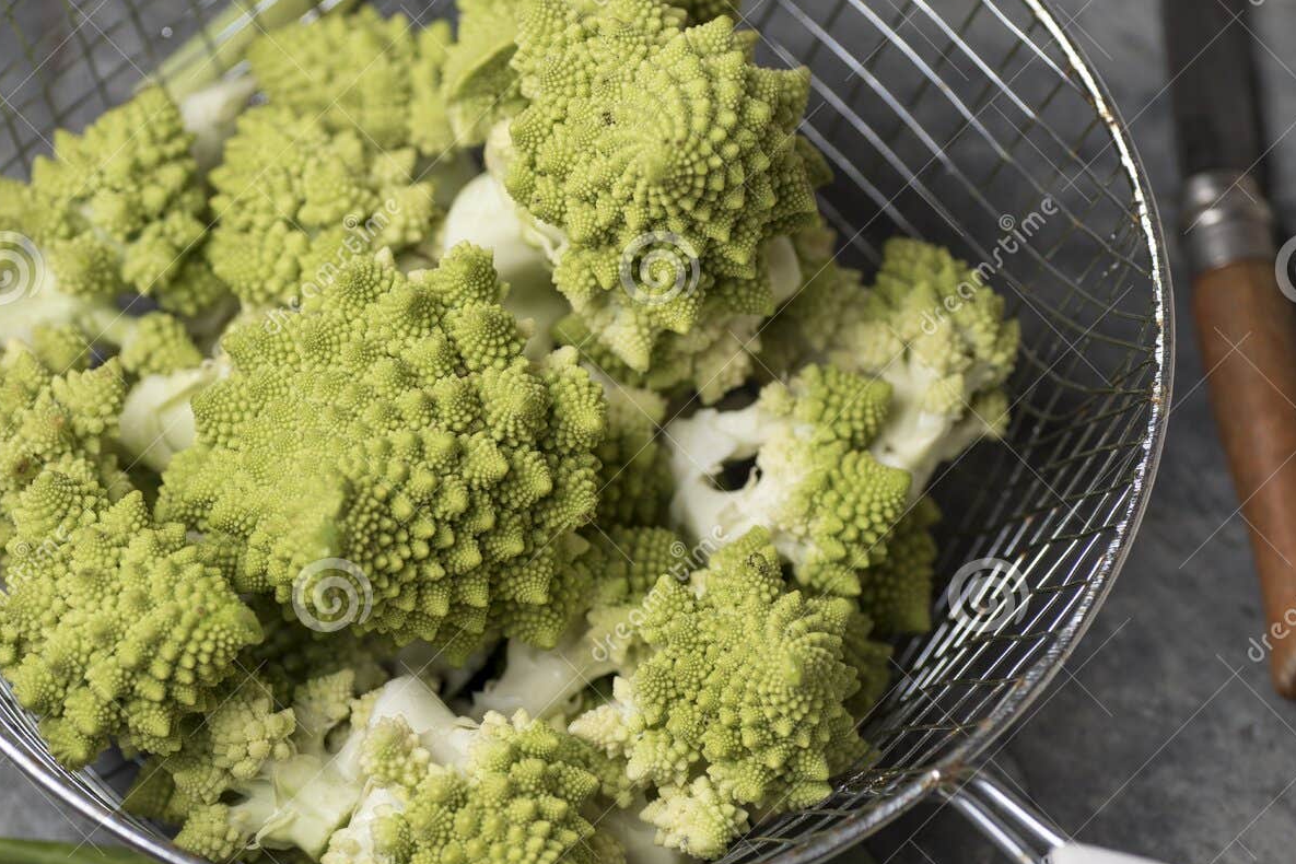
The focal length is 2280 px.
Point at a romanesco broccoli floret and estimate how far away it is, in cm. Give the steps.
Location: (394, 455)
Edge pixels: (177, 455), (597, 462)
Apparent size = sqrt((597 - 177)^2 + (462 - 455)^2) = 420 px
Actual size: about 7.5 cm
Depth = focal length * actual size / apparent size = 2280 * 7.5 / 420 = 40.7 cm
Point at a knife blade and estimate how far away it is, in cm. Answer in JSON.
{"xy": [1207, 38], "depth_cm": 49.2}
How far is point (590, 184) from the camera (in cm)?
40.0
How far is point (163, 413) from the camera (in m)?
0.437
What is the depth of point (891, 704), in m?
0.445
